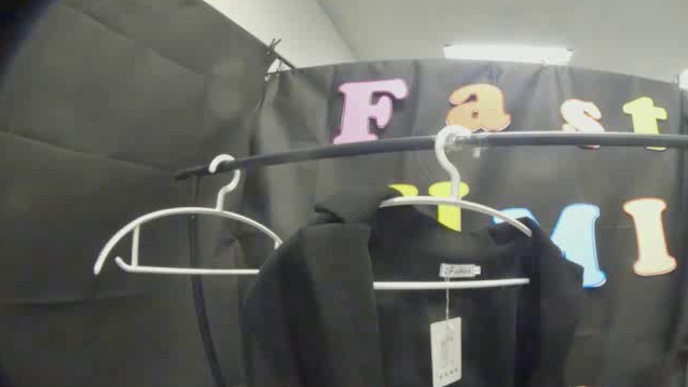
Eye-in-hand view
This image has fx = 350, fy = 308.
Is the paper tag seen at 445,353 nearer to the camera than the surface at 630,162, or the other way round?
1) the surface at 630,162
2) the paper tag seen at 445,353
2
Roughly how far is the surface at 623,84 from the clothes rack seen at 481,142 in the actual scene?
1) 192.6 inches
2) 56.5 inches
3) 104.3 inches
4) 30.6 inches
2
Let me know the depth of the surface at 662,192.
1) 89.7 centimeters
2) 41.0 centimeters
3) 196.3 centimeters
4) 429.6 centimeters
1
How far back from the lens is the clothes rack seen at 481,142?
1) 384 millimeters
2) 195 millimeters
1
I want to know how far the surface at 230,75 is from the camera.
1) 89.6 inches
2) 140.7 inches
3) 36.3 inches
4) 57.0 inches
4
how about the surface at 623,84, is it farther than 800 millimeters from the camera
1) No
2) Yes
2
